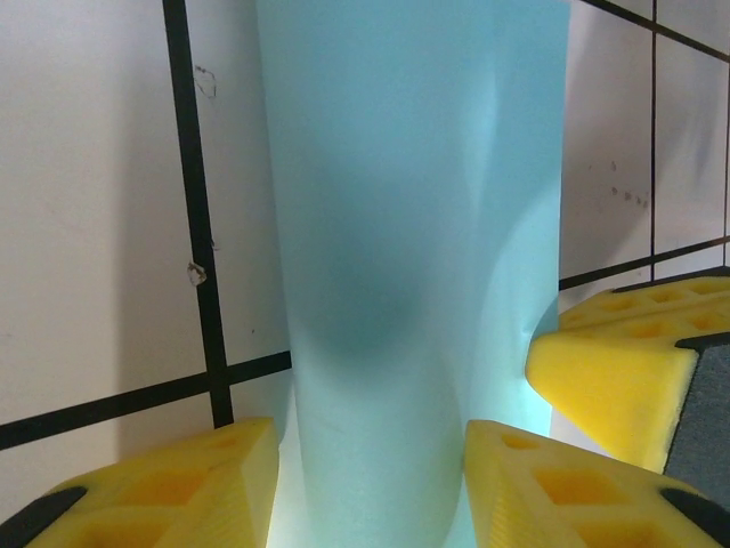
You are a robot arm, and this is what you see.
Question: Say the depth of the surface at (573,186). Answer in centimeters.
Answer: about 16.0 cm

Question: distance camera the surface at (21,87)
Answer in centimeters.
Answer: about 6.7 cm

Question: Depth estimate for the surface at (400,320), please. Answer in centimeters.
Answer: about 9.7 cm

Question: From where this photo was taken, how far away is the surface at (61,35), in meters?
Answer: about 0.070 m

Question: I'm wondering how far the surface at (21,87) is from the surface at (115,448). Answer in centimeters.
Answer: about 6.0 cm

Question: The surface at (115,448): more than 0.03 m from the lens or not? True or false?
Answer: true

